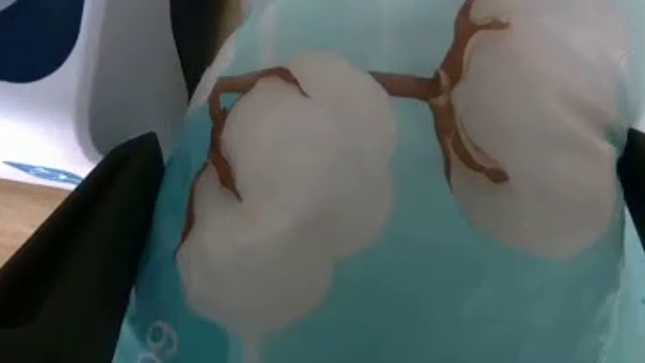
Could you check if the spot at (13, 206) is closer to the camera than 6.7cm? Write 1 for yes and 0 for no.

0

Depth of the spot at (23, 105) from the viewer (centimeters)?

~9.8cm

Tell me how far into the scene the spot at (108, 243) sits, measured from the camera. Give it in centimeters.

~9.4cm

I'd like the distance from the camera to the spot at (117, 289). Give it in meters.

~0.098m

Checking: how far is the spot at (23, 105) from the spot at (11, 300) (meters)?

~0.034m

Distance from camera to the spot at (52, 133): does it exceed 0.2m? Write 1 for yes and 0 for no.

0

